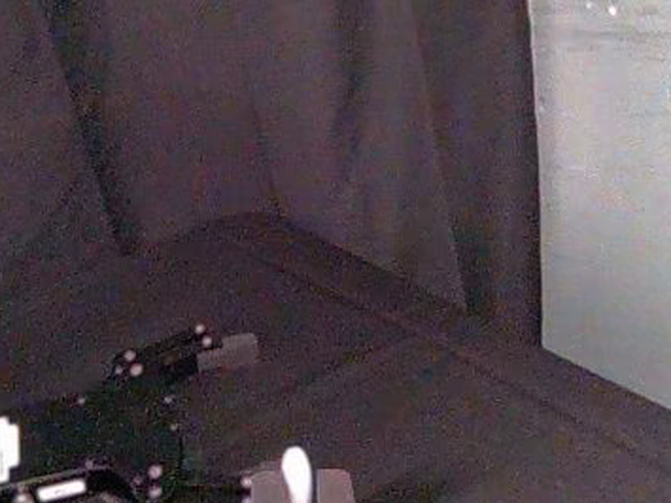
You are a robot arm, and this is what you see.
Question: Distance of the spot at pixel (x=254, y=405) from the lens (centimetres)?
Answer: 55.9 centimeters.

Question: What's the depth of the spot at pixel (x=505, y=190) in this frame (centimetres)?
Answer: 88.4 centimeters.

Question: Compute the depth of the spot at pixel (x=256, y=0) in camera coordinates. (in centimetres)
Answer: 76.9 centimeters.

Question: Determine whether the spot at pixel (x=152, y=229) is positioned at a distance of less than 30 centimeters from the camera. (yes/no)
Answer: No.

Question: What's the depth to the spot at pixel (x=369, y=72) (centimetres)?
Answer: 83.2 centimeters.

Question: Tell me if the spot at pixel (x=464, y=171) is beyond 50 centimeters from the camera. (yes/no)
Answer: Yes.

Question: Quick sanity check: the spot at pixel (x=167, y=101) more than 40 centimeters out from the camera? (yes/no)
Answer: Yes.

